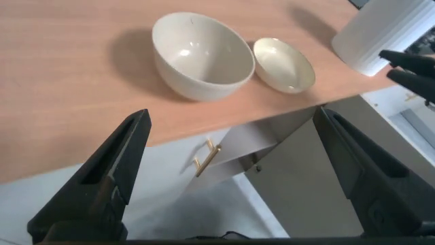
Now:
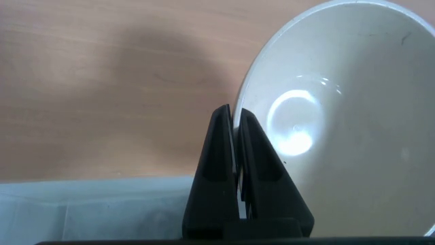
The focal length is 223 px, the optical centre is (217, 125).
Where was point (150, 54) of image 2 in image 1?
[129, 53]
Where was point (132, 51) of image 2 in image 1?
[116, 53]
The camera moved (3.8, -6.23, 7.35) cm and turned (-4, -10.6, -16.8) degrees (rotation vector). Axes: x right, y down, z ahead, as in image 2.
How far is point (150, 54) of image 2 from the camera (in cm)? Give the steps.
Same point in image 1: (129, 53)
Lens distortion: small
Corrected for the turn = (129, 53) rotated by (4, 10.6, 16.8) degrees = (197, 23)
Shift in x = 197 - 150 = 47 px
Pixels from centre = 197 - 217 = -20 px
Depth = (focal length · move right - pixels from centre · move ahead) / shift = (223 · 3.8 - (-20) · 7.35) / 47 = (847.4 - (-147)) / 47 = 994.4 / 47 = 21.2 cm
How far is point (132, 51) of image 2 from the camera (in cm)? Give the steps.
Same point in image 1: (116, 53)
Lens distortion: small
Corrected for the turn = (116, 53) rotated by (4, 10.6, 16.8) degrees = (186, 20)
Shift in x = 186 - 132 = 54 px
Pixels from centre = 186 - 217 = -31 px
Depth = (focal length · move right - pixels from centre · move ahead) / shift = (223 · 3.8 - (-31) · 7.35) / 54 = (847.4 - (-227.85)) / 54 = 1075.25 / 54 = 19.9 cm
